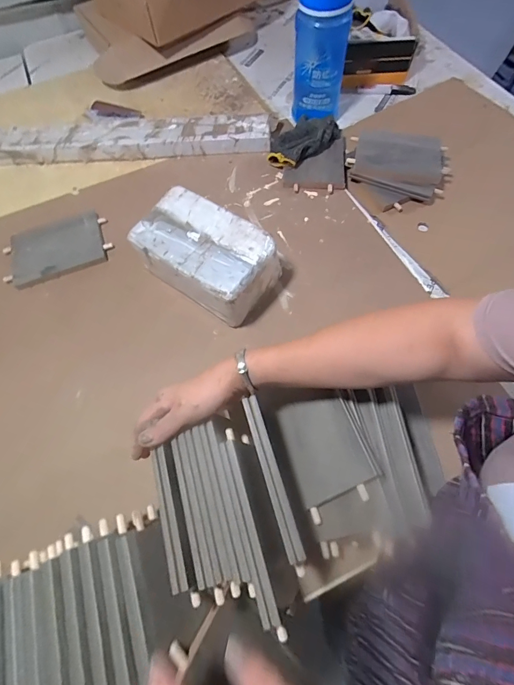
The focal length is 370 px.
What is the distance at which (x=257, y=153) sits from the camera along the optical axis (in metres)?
0.713

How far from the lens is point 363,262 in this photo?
2.025 ft

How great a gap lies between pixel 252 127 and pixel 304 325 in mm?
438

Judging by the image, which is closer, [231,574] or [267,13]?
[231,574]

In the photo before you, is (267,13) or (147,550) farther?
(267,13)

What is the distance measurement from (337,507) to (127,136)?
29.07 inches

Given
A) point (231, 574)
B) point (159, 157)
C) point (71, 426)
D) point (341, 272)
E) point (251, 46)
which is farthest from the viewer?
point (251, 46)

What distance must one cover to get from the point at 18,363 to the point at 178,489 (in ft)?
1.169

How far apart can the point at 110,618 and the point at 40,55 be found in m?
1.244

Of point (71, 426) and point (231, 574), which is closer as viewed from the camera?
point (231, 574)

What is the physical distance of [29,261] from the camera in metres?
0.616

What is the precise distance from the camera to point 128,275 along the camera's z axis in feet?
1.959

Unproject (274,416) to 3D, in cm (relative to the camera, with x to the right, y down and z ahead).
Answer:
(2.2, 8.6, 47.7)

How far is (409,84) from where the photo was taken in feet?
2.676

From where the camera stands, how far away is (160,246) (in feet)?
1.692

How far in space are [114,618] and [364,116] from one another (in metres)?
0.969

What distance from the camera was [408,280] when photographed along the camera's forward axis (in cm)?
59.5

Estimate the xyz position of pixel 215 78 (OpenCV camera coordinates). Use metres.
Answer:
(-0.101, -0.654, 0.822)

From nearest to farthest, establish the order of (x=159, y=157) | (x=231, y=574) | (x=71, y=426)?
(x=231, y=574)
(x=71, y=426)
(x=159, y=157)

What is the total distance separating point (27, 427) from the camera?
54.3 cm

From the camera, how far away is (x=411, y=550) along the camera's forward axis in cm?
37.8

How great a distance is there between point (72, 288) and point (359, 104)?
2.447 ft

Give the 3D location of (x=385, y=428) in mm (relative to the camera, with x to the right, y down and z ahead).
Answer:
(144, 91, 428)
